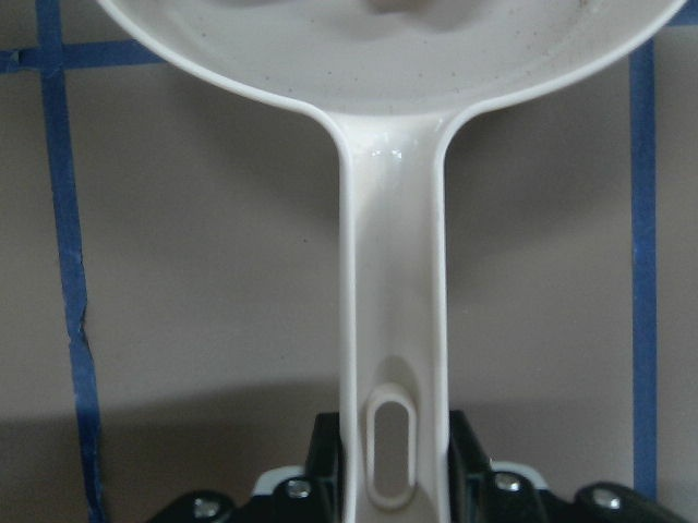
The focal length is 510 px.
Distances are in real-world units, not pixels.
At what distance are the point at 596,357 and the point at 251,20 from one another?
198 mm

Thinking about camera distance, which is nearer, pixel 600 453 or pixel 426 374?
pixel 426 374

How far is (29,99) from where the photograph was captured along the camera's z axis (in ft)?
0.682

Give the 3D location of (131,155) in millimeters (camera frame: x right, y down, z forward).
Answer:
(-91, -44, 209)

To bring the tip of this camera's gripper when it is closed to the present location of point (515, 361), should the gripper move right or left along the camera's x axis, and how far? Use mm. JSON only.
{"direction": "right", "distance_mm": 57}

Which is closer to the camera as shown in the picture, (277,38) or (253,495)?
(253,495)

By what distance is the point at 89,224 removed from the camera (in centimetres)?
21.1

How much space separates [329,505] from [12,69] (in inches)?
8.36

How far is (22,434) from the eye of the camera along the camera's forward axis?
0.218 metres

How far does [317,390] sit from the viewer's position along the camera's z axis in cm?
21.6

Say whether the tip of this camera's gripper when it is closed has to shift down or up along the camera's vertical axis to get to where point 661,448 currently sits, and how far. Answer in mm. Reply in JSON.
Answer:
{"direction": "down", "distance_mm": 23}

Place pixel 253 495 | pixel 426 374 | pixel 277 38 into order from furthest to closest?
pixel 277 38 > pixel 426 374 > pixel 253 495

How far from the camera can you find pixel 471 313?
0.698 ft

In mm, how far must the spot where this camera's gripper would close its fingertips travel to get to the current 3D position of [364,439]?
23

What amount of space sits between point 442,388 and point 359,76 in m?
0.126

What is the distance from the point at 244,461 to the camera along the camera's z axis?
0.716 ft

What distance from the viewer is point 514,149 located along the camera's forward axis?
20.8 centimetres

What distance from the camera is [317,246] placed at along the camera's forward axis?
0.211m

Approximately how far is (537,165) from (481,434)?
116mm

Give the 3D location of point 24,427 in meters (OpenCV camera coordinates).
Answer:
(-0.141, 0.072, 0.218)

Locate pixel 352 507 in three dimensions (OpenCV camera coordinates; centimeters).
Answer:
(0.0, 5.1, 10.6)

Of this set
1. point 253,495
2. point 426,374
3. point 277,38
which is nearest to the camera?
point 253,495

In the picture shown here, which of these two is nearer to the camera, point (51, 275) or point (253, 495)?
point (253, 495)

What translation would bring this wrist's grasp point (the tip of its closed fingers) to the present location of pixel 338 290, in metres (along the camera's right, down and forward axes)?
(-0.017, -0.046, 0.052)

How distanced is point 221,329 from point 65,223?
78 millimetres

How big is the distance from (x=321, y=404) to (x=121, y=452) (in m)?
0.089

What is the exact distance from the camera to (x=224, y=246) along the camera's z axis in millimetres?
211
